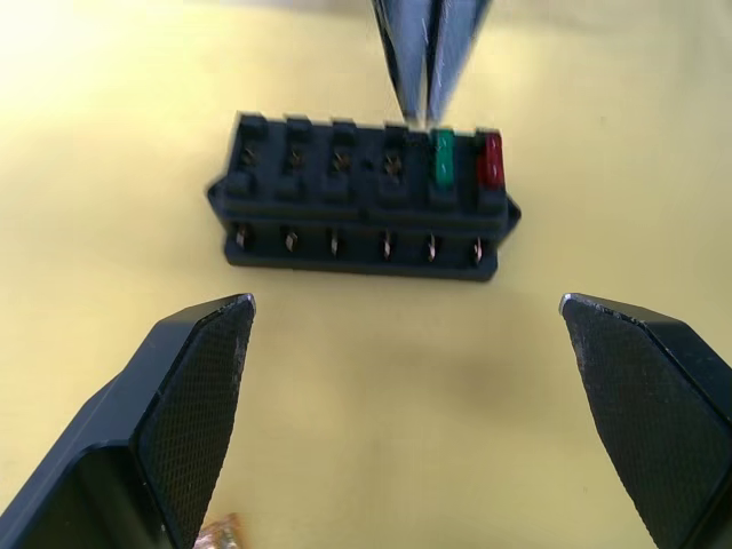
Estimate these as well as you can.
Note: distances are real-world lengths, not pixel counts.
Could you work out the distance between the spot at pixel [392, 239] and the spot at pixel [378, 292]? A string stretched from the spot at pixel [392, 239] to the spot at pixel [378, 292] would measure 2.0 cm.
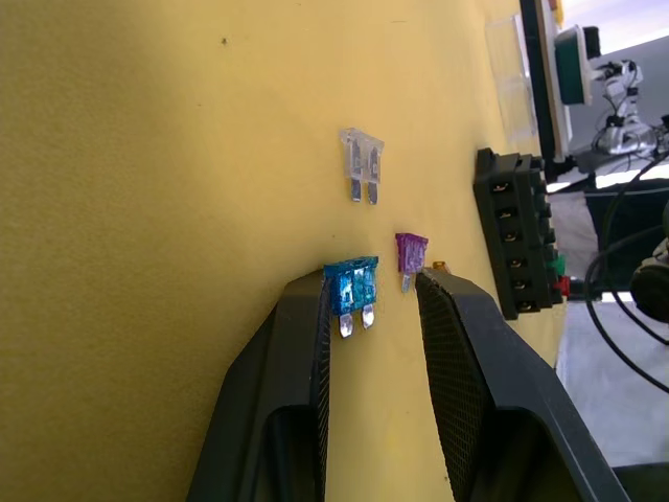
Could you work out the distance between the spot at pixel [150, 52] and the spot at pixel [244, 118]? A string stretched from the spot at pixel [150, 52] to the spot at pixel [244, 118] would measure 2.1 cm.
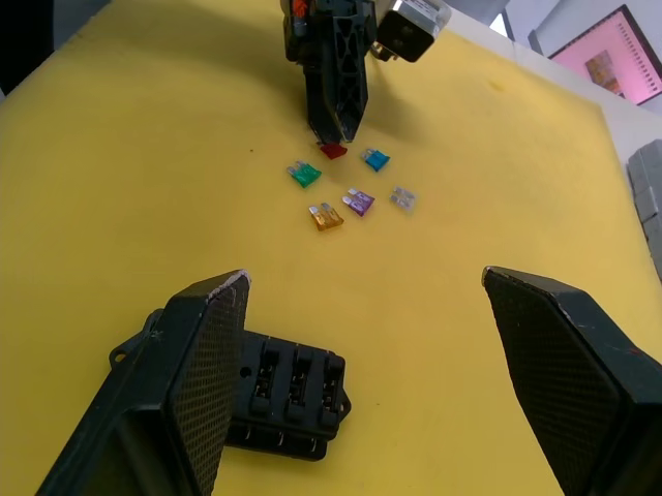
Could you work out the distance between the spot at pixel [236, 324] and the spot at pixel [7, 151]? A string stretched from the spot at pixel [236, 324] to the spot at pixel [7, 151] would measure 19.4 cm.
